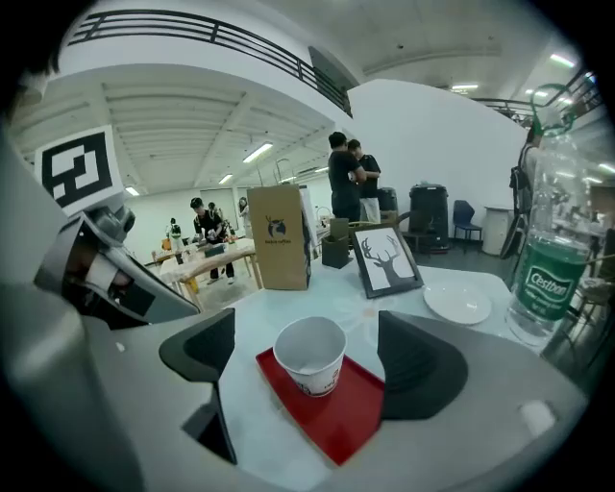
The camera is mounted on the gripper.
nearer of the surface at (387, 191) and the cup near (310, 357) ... the cup near (310, 357)
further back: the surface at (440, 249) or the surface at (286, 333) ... the surface at (440, 249)
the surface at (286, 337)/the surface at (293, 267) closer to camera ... the surface at (286, 337)
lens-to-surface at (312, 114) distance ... 1873 mm
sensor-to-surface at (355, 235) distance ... 388 mm
